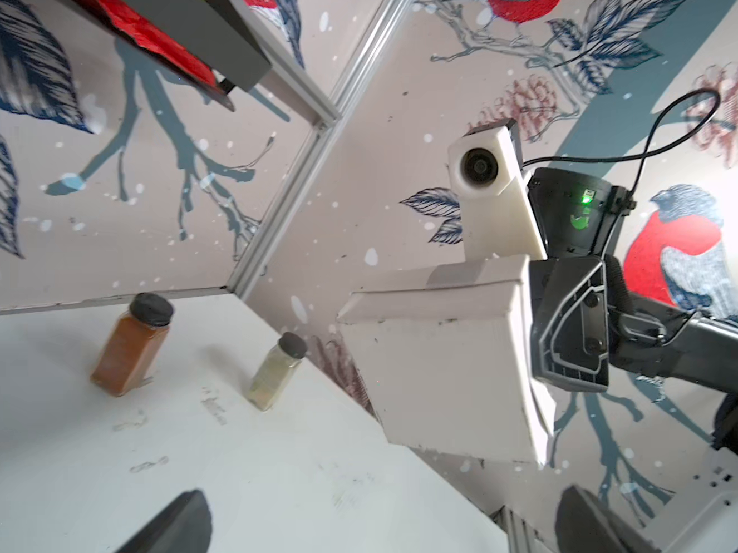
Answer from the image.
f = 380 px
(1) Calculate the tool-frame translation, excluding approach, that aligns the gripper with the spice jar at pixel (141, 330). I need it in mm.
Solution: 258 mm left, 127 mm down
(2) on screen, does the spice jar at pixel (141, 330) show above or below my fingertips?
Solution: above
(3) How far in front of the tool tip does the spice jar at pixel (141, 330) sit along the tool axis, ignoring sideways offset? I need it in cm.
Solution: roughly 28.1 cm
